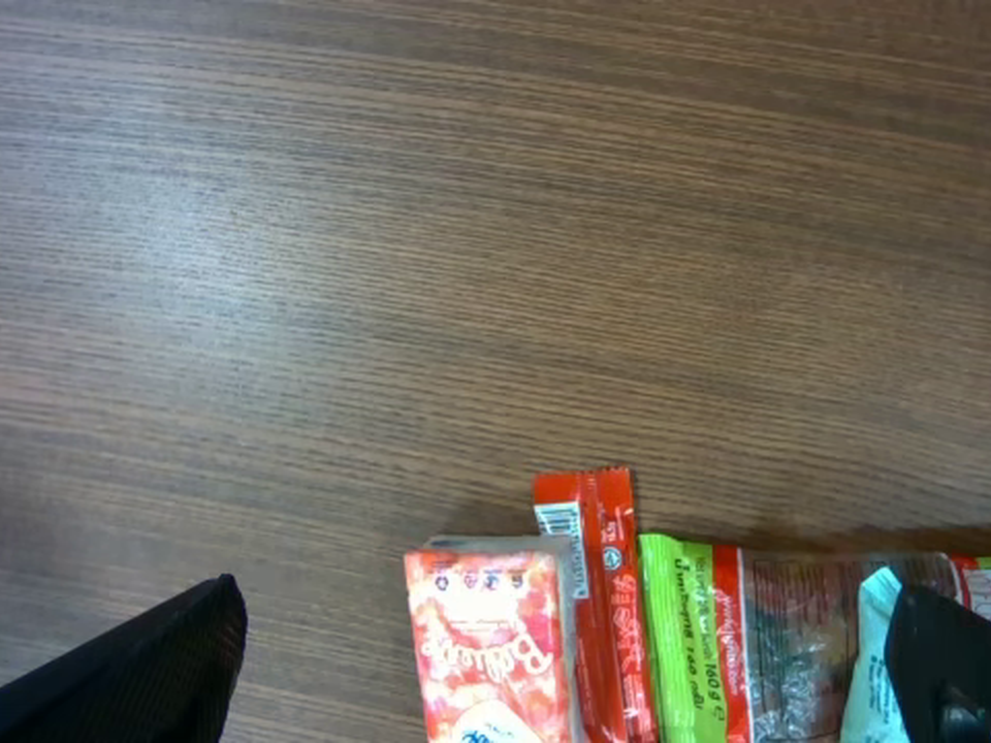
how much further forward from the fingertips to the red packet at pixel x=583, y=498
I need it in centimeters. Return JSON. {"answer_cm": 12.4}
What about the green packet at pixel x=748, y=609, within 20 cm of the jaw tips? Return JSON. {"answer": true}
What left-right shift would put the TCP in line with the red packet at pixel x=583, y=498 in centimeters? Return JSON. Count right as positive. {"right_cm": 0.5}
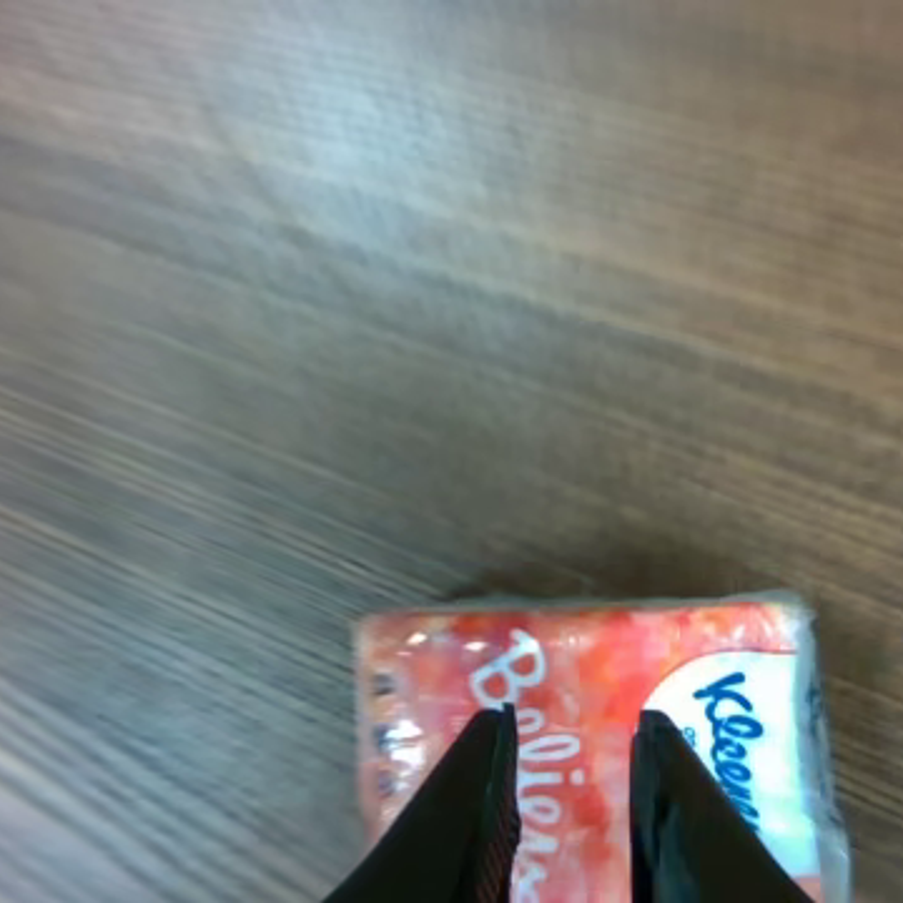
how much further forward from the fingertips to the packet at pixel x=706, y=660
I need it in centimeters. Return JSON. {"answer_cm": 2.2}
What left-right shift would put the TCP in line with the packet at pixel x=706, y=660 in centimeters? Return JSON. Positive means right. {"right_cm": 1.9}
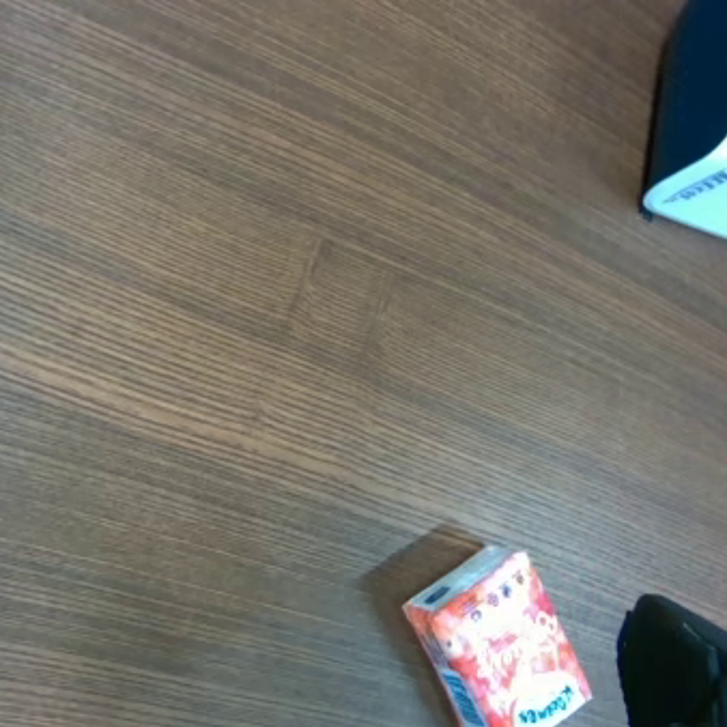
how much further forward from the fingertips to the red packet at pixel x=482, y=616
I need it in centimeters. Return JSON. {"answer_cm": 13.8}
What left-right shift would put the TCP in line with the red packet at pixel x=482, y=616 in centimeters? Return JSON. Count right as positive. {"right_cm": 8.1}
